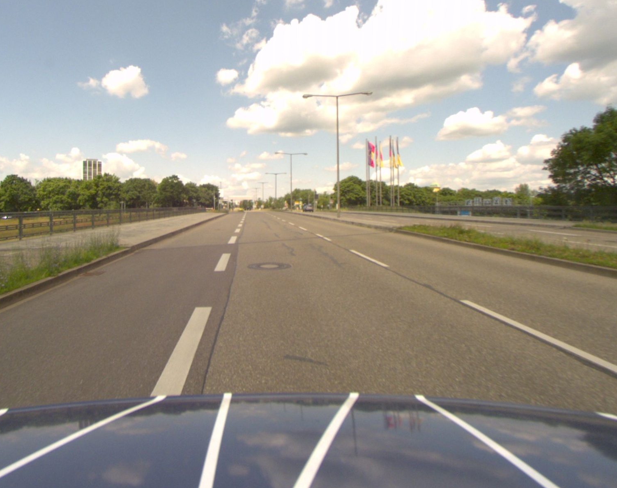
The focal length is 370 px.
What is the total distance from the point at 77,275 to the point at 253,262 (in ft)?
14.5

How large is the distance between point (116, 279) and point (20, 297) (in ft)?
7.58

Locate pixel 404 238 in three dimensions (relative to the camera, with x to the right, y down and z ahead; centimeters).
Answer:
(355, -29, 1617)

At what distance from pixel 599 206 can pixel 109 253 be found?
103 feet

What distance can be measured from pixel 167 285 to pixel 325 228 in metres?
15.5

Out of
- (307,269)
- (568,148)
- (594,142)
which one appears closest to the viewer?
(307,269)

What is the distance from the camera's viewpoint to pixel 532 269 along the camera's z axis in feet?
31.0

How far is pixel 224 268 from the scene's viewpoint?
9.21 metres

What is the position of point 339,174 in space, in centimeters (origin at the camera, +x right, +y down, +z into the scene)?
(218, -577, 3166)

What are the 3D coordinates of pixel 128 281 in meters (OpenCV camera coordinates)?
(-4.02, 0.87, 7.72)

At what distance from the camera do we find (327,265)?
9.75m

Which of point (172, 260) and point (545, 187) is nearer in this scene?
point (172, 260)

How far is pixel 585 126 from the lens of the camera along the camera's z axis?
1236 inches

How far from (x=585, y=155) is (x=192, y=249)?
2702 cm

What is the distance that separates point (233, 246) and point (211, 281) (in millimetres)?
6451

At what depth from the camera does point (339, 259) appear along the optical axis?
422 inches

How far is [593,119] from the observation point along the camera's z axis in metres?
29.7

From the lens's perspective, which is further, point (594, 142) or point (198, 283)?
point (594, 142)

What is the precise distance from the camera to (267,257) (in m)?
11.0

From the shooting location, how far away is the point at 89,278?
322 inches

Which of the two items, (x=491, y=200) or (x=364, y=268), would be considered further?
(x=491, y=200)

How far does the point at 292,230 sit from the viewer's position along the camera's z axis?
2087 centimetres

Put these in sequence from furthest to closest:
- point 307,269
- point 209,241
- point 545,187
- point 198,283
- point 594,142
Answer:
point 545,187
point 594,142
point 209,241
point 307,269
point 198,283
